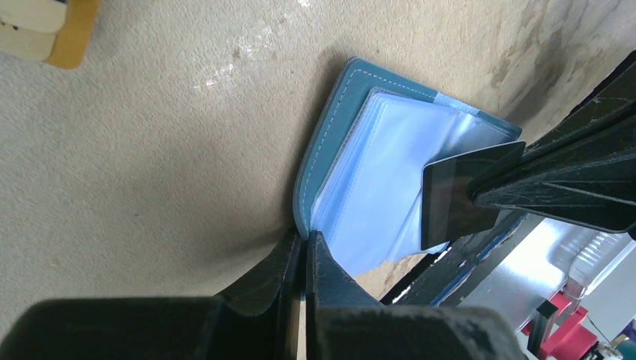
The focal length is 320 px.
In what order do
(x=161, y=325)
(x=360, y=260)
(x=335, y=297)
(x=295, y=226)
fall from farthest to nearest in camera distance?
(x=360, y=260) > (x=295, y=226) > (x=335, y=297) > (x=161, y=325)

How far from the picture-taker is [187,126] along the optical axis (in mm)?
99

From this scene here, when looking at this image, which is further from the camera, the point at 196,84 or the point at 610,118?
the point at 610,118

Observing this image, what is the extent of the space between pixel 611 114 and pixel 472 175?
0.067 m

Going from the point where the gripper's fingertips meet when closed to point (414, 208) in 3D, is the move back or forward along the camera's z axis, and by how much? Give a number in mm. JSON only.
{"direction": "forward", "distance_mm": 36}

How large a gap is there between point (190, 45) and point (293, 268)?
0.070 m

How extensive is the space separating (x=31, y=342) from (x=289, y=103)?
0.096m

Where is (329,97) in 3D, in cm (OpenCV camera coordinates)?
(0.2, -3.1, 11.8)

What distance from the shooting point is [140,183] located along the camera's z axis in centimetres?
10.0

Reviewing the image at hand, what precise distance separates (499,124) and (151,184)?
7.20 inches

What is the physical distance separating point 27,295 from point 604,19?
33.3 centimetres

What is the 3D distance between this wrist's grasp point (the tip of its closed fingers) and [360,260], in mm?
44

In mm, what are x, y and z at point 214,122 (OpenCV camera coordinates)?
(-35, -19, 104)

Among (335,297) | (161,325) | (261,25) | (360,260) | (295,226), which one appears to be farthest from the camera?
(360,260)

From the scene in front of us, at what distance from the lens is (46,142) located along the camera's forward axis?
3.22 inches

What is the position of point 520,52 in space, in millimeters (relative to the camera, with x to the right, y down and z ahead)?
(110, -73, 177)

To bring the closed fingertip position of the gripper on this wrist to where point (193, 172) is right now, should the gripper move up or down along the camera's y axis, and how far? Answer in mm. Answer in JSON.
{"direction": "up", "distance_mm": 28}

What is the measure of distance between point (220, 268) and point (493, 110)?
17.6 cm

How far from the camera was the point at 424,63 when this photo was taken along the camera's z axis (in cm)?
14.1

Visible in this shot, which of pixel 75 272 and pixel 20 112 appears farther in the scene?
pixel 75 272

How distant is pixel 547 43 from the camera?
0.617 ft

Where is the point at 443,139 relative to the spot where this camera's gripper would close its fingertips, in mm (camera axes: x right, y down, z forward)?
(69, -46, 14)

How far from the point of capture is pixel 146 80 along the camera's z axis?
8.7 cm

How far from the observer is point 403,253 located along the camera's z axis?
20.5 cm

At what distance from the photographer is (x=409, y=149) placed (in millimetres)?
152

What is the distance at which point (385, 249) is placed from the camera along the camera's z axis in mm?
189
